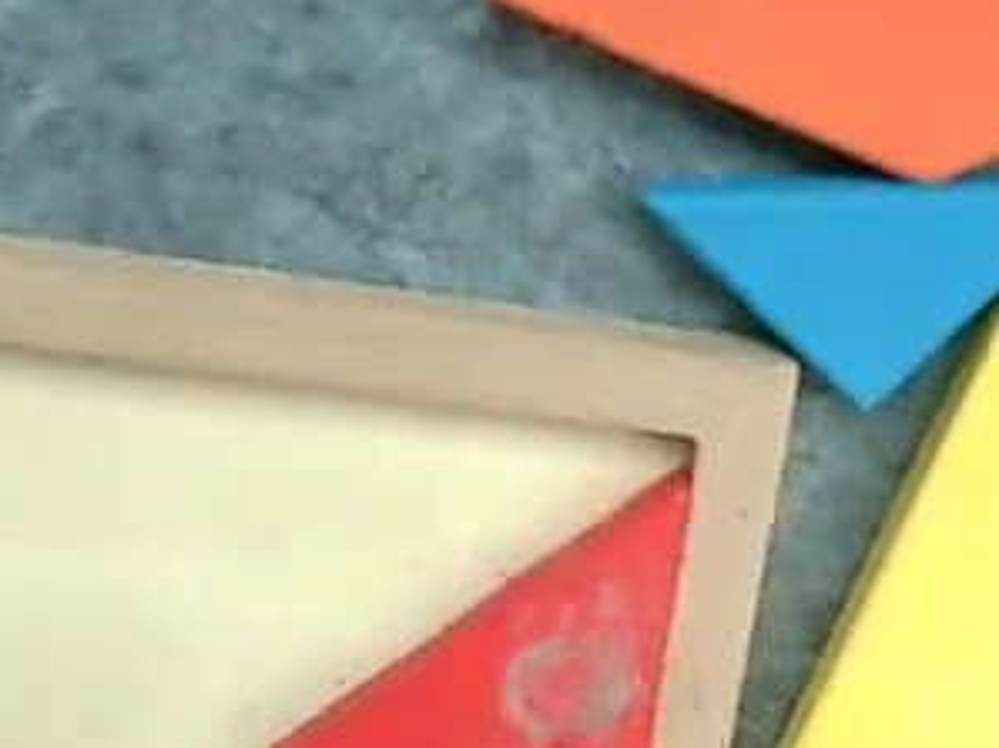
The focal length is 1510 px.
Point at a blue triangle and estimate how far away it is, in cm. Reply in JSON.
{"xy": [869, 259], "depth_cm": 15.6}
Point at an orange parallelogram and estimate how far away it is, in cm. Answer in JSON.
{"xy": [869, 8], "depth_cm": 14.6}
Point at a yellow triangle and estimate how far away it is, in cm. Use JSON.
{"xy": [983, 625], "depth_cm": 17.3}
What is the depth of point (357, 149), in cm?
16.1
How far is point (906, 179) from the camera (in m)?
0.155
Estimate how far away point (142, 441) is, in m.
0.170
